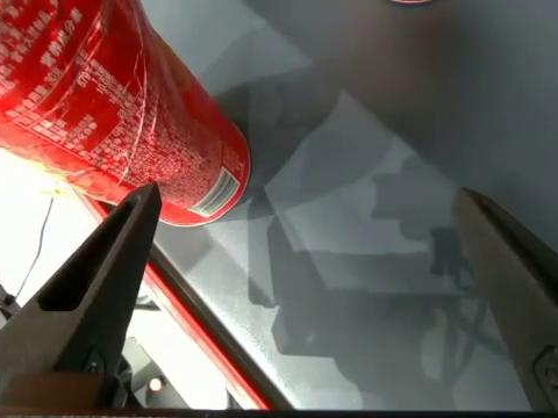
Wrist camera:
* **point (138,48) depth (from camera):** 11 cm.
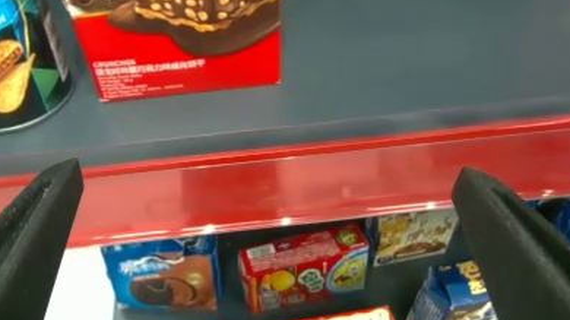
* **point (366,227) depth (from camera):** 61 cm.
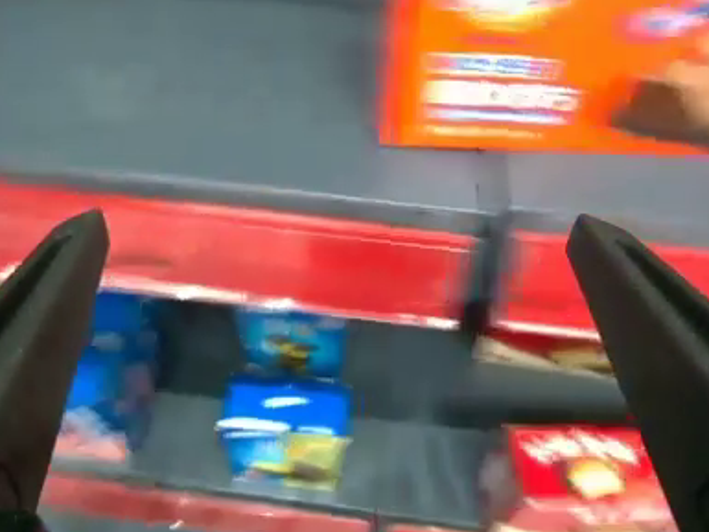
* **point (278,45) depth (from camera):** 29 cm.
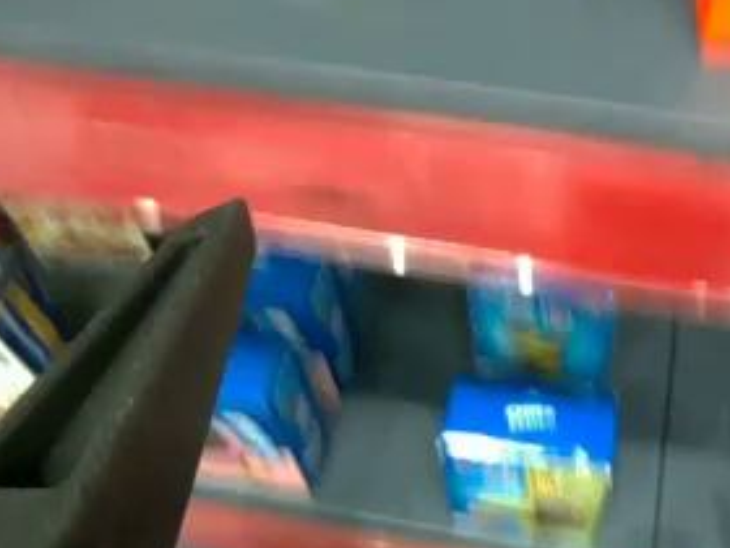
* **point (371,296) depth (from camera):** 68 cm.
